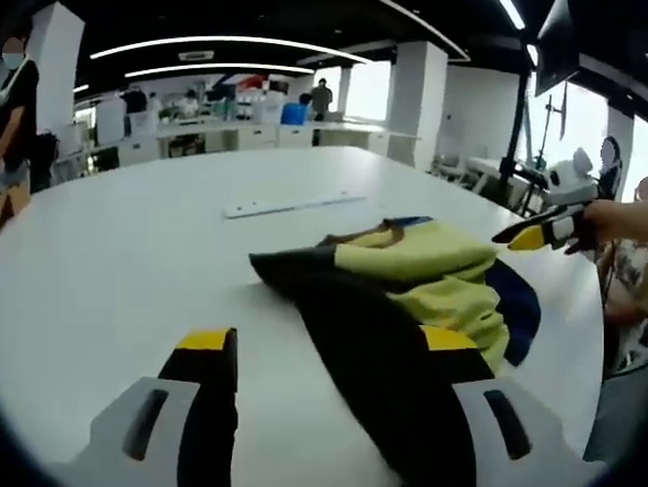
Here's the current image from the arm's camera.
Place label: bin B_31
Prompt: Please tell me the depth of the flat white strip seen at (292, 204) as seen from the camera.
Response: approximately 43.8 centimeters

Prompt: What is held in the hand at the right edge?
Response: A hand-held gripper with a yellow tip

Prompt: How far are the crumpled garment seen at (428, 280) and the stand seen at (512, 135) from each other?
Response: approximately 85.3 centimeters

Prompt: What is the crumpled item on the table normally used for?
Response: Wearing as clothing

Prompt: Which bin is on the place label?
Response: The place label says bin B_31.

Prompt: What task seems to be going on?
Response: Grippers seem to be handling a garment on a table, perhaps to fold it.

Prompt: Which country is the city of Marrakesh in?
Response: Marrakesh is in Morocco.

